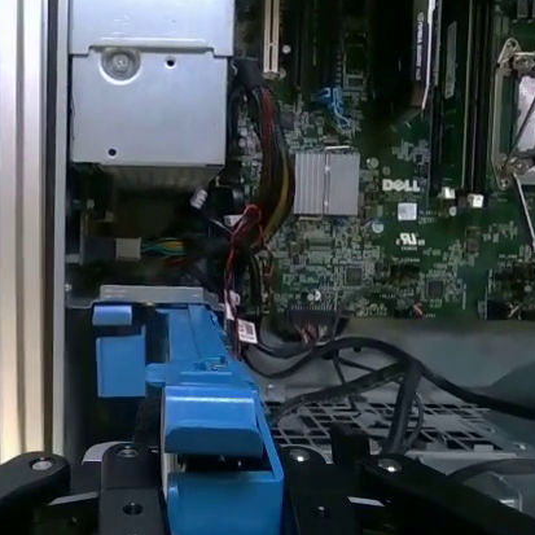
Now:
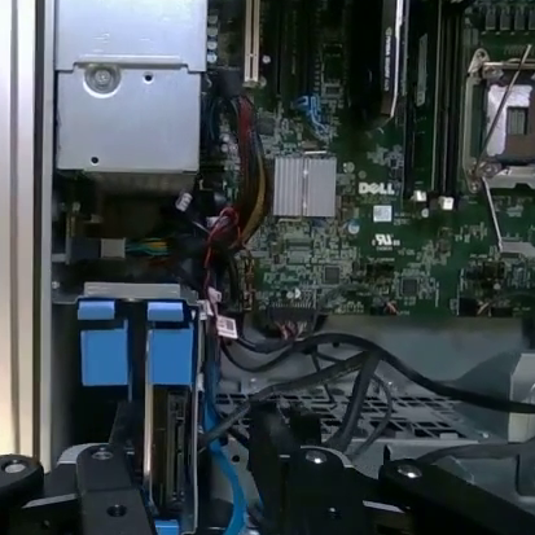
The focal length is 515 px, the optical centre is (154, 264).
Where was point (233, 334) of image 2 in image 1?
[253, 339]
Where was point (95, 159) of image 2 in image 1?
[112, 152]
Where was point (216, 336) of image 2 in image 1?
[238, 341]
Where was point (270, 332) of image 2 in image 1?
[288, 336]
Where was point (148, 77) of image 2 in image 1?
[170, 61]
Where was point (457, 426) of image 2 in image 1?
[491, 437]
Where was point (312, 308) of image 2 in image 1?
[333, 311]
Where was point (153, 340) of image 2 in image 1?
[171, 346]
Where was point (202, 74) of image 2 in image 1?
[229, 59]
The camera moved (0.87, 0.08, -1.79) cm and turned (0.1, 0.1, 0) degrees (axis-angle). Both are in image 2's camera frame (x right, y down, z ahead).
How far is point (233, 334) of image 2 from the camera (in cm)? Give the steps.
Same point in image 1: (253, 339)
Lens distortion: small
With the camera's turn undone = (253, 339) rotated by (-0.1, -0.1, 0) degrees = (252, 340)
Disparity in x = 252 - 233 = 19 px
Pixels from centre = 252 - 154 = 98 px
Depth = (focal length * move right - pixels from centre * move ahead) / disparity = (515 * 0.87 - 98 * (-1.79)) / 19 = (448.05 - (-175.42)) / 19 = 623.47 / 19 = 32.8 cm
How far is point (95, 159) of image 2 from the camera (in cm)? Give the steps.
Same point in image 1: (112, 152)
Lens distortion: small
With the camera's turn undone = (112, 152) rotated by (-0.1, -0.1, 0) degrees = (111, 153)
Disparity in x = 111 - 95 = 16 px
Pixels from centre = 111 - 154 = -43 px
Depth = (focal length * move right - pixels from centre * move ahead) / disparity = (515 * 0.87 - (-43) * (-1.79)) / 16 = (448.05 - 76.97) / 16 = 371.08 / 16 = 23.2 cm
